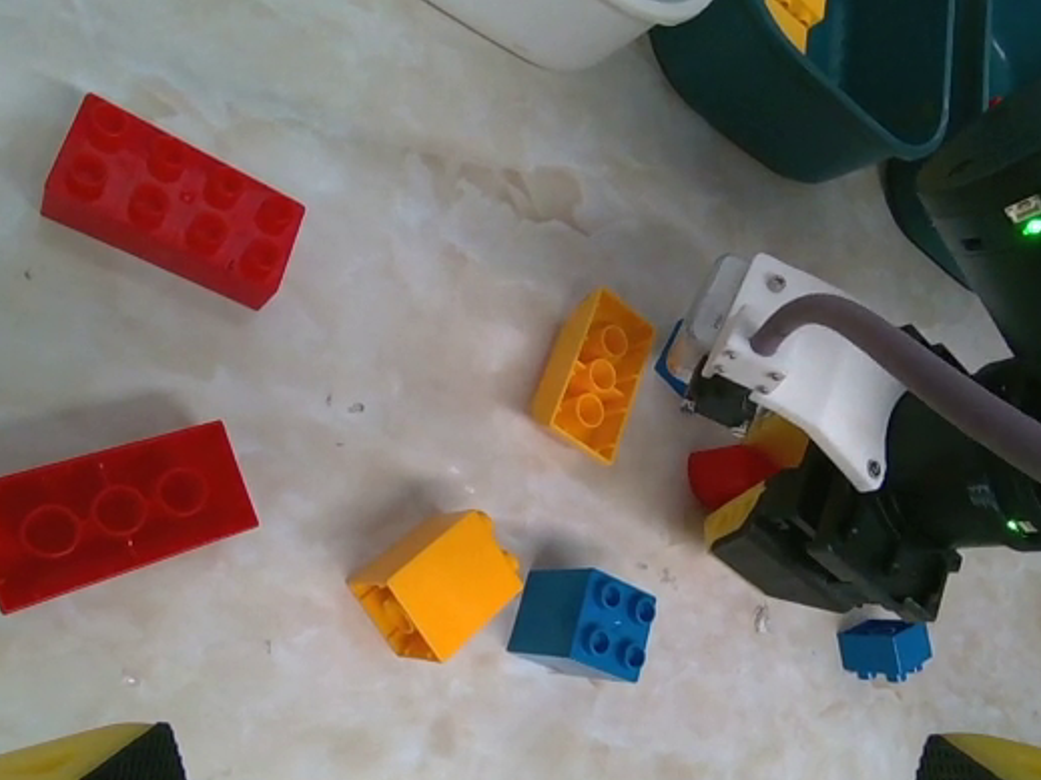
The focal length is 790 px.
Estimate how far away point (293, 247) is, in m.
0.260
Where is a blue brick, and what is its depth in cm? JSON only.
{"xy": [891, 648], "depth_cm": 38.0}
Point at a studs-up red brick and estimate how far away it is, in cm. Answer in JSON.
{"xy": [129, 183], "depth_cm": 21.4}
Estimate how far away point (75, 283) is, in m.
0.222
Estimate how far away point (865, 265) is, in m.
0.461
